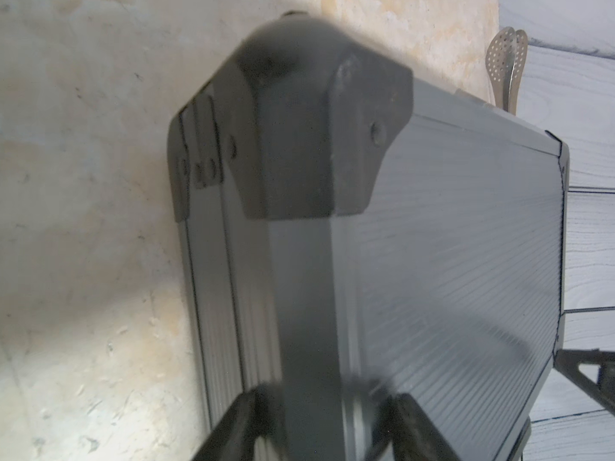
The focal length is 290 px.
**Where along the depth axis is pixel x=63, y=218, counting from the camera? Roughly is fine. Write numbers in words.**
one hundred nine millimetres

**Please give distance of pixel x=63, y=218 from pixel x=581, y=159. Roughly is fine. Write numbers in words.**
six hundred seven millimetres

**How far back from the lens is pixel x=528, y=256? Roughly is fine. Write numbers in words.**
one hundred ninety millimetres

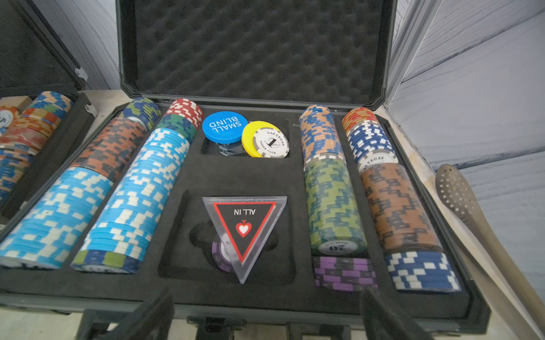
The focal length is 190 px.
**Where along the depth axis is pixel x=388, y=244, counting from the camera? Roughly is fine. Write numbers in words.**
one hundred forty millimetres

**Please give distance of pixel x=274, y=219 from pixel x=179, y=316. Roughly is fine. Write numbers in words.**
seventy-nine millimetres

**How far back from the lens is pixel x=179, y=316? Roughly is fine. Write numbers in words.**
one hundred seven millimetres

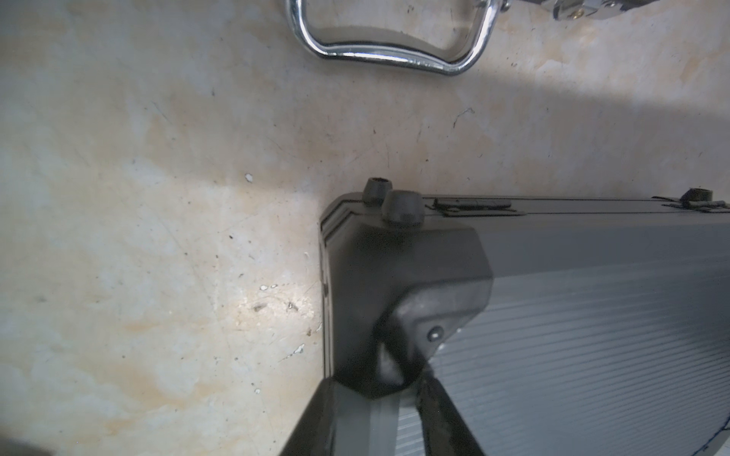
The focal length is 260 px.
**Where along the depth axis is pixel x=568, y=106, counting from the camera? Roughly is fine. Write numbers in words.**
one hundred sixty-four millimetres

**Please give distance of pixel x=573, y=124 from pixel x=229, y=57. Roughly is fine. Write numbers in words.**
two hundred five millimetres

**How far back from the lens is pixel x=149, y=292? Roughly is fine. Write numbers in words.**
one hundred thirty-five millimetres

